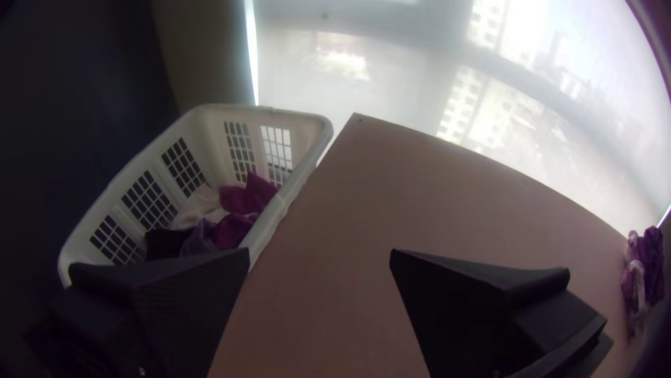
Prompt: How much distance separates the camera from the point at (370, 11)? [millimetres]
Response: 450mm

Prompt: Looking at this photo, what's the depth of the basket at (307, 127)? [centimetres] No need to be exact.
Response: 47cm

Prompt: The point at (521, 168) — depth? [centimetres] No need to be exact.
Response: 51cm

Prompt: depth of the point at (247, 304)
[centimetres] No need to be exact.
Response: 24cm

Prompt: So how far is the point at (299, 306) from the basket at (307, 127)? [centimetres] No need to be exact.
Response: 34cm

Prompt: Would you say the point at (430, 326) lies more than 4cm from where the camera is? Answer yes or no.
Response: yes

